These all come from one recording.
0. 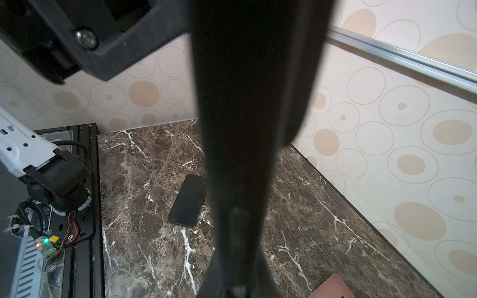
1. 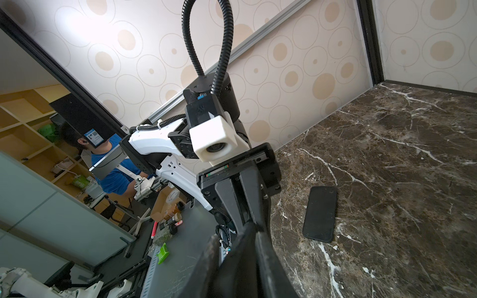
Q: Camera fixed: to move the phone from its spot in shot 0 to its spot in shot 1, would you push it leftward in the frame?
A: no
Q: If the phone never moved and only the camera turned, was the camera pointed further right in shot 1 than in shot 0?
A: no
